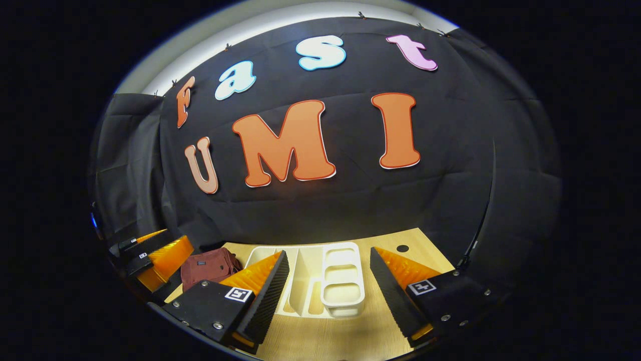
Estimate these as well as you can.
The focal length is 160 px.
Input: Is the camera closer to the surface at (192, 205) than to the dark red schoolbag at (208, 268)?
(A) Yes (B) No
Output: B
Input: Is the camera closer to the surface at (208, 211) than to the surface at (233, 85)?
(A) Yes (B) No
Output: B
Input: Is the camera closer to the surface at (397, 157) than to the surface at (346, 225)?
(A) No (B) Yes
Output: B
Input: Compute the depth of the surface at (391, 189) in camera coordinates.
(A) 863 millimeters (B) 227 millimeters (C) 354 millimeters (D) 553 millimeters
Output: D
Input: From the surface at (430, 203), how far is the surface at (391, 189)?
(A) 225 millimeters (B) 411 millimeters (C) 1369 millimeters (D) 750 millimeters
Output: A
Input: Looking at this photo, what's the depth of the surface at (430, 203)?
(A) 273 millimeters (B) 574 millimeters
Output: B
